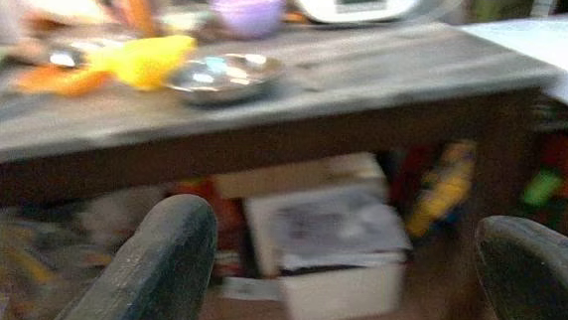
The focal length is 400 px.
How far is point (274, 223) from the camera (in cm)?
102.7
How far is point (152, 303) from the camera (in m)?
0.064
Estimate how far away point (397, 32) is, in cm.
78.0
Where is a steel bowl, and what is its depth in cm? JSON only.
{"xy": [230, 78], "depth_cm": 58.6}
